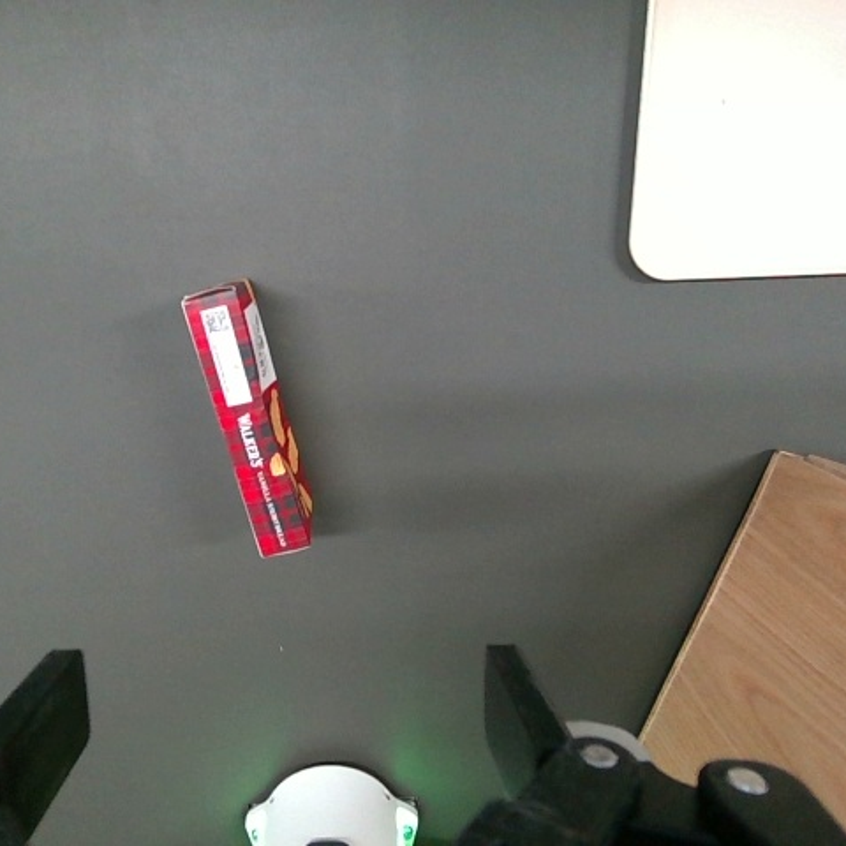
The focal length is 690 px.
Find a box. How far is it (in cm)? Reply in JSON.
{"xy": [251, 422], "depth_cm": 53.0}
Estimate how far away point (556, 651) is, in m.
0.691
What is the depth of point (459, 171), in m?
0.555
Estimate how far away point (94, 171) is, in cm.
56.1
